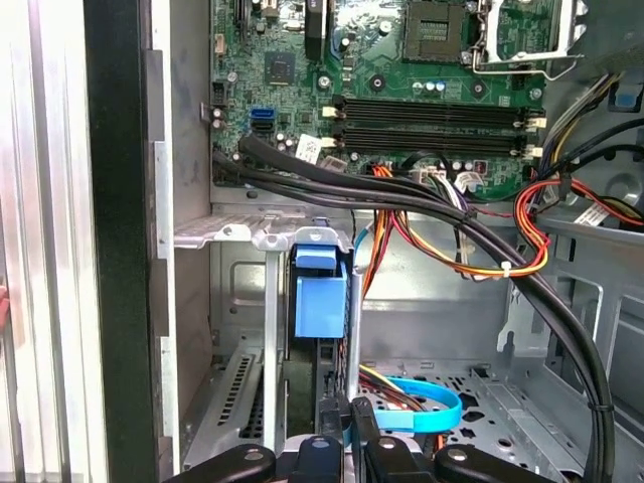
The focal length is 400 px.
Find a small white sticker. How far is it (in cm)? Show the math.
Position in the image: (309, 146)
Endpoints: (304, 160), (312, 137)
Span in the image = sqrt((312 - 304)**2 + (160 - 137)**2) = 24 px
True span ~ 1.4 cm
Depth = focal length * true span / span in the image = 400 * 1.4 / 24 = 23.3 cm
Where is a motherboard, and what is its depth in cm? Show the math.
Position in the image: (360, 83)
Endpoints: (211, 99), (540, 99)
Span in the image = 540 - 211 = 329 px
True span ~ 24.3 cm
Depth = focal length * true span / span in the image = 400 * 24.3 / 329 = 29.5 cm
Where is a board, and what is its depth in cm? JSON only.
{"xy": [263, 67], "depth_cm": 28.6}
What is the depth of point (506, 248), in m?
0.240
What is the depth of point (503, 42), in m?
0.288
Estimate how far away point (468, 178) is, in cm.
29.3
